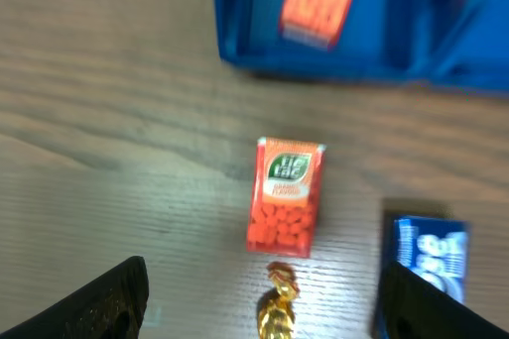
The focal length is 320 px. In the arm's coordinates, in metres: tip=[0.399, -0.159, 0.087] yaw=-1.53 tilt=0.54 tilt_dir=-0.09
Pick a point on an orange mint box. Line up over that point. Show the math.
Orange mint box: pixel (285, 197)
Spot straight below the gripper: (255, 237)
Gap right in the image ≈ 0.015 m
Gap up in the image ≈ 0.021 m
Image right, in the arm's axes = (cos(yaw), sin(yaw)) = (cos(-1.53), sin(-1.53)) = (0.041, -0.999)
Image up, in the arm's axes = (-sin(yaw), cos(yaw)) = (0.999, 0.041)
Move = gap right * image right + gap up * image up = 0.015 * (0.041, -0.999) + 0.021 * (0.999, 0.041) = (0.022, -0.014) m
New position = tip + move = (0.399, -0.159) + (0.022, -0.014) = (0.421, -0.173) m
Length of the move = sqrt(0.022^2 + (-0.014)^2) = 0.026 m
Lined up already (within 0.02 m)? 0.026 >= 0.02, so no
